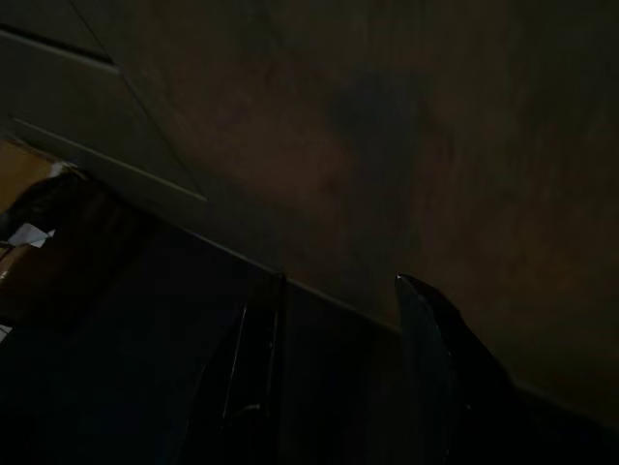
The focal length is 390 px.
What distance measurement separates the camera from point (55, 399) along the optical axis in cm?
83.6

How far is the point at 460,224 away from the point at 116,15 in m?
0.34

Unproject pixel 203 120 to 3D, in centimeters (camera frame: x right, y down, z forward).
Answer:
(-10.8, -10.5, 39.9)

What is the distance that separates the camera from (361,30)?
217mm

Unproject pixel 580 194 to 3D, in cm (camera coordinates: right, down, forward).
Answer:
(17.0, -1.8, 24.1)

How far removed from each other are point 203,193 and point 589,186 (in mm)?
508

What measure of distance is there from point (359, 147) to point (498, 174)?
10.5 centimetres

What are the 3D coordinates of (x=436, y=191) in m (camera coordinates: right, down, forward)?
(0.102, -0.026, 0.310)

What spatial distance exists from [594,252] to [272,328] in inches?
11.70

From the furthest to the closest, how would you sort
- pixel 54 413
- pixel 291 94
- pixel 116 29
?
1. pixel 54 413
2. pixel 116 29
3. pixel 291 94

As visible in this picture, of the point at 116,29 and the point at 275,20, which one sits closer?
the point at 275,20

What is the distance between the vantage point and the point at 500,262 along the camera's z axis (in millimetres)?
357

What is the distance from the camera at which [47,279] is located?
83.9cm

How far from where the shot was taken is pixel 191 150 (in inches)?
18.85

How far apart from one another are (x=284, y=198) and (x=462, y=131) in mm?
255

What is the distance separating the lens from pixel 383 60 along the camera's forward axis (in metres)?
0.23

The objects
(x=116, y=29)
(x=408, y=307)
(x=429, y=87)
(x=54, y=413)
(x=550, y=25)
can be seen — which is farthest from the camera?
(x=54, y=413)

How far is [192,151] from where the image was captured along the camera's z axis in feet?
1.58

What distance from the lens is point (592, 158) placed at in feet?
0.71

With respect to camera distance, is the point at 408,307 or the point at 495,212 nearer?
the point at 408,307

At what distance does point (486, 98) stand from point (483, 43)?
0.114ft

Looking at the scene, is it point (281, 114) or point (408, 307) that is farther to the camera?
point (281, 114)

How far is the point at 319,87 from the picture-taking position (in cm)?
27.3
